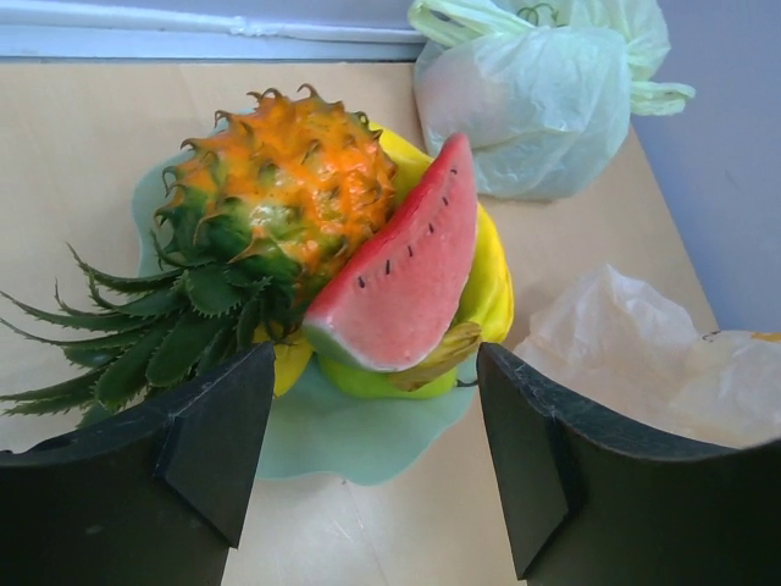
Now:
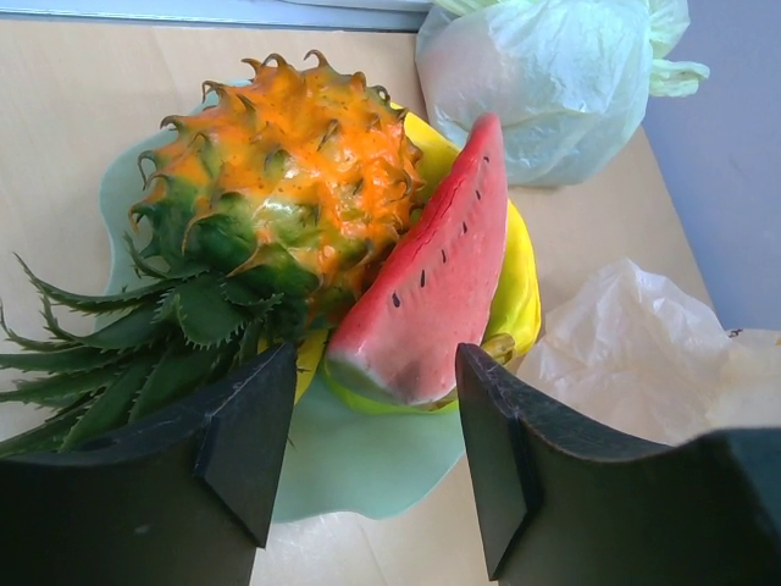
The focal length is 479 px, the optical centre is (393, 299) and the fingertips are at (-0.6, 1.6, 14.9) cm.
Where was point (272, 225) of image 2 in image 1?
[265, 223]
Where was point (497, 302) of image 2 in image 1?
[467, 296]
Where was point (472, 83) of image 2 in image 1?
[461, 106]
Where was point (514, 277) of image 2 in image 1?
[485, 275]
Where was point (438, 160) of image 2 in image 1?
[417, 173]
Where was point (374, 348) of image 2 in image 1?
[339, 318]
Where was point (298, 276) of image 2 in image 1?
[285, 264]
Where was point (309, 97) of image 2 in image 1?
[298, 122]
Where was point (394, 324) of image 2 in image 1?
[359, 301]
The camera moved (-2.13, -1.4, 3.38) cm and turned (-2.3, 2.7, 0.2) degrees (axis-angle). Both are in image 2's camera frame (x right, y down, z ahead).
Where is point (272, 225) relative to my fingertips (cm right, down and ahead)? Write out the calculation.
Match in image 1: (265, 223)
Lens distortion: small
Without the rotation = (265, 223) rotated by (2.3, -2.7, -0.2) degrees = (239, 202)
Disparity in x = 239 - 272 = -33 px
Pixels from centre = 239 - 393 = -154 px
Depth = (focal length · move right - pixels from centre · move ahead) / disparity = (479 · (-2.13) - (-154) · 3.38) / (-33) = (-1020.27 - (-520.52)) / (-33) = -499.75 / (-33) = 15.1 cm
Right of the camera = (x - centre x) · depth / focal length = (272 - 393) · 15.1 / 479 = -3.8 cm
Down from the camera = (y - centre y) · depth / focal length = (225 - 299) · 15.1 / 479 = -2.3 cm
Offset = (right, down, depth) - fingertips = (-3.8, -2.3, 15.1) - (-0.6, 1.6, 14.9) = (-3.2, -3.9, 0.2) cm
Would closing now pinch that exact spot? no
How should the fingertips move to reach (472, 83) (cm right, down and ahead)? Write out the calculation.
Match in image 1: (461, 106)
Lens distortion: small
Without the rotation = (461, 106) rotated by (2.3, -2.7, -0.2) degrees = (438, 84)
Disparity in x = 438 - 472 = -34 px
Pixels from centre = 438 - 393 = 45 px
Depth = (focal length · move right - pixels from centre · move ahead) / disparity = (479 · (-2.13) - 45 · 3.38) / (-34) = (-1020.27 - 152.1) / (-34) = -1172.37 / (-34) = 34.5 cm
Right of the camera ≈ 5.7 cm
Down from the camera ≈ -15.7 cm
Offset = (right, down, depth) - fingertips = (5.7, -15.7, 34.5) - (-0.6, 1.6, 14.9) = (6.3, -17.3, 19.6) cm
Would closing now pinch that exact spot? no
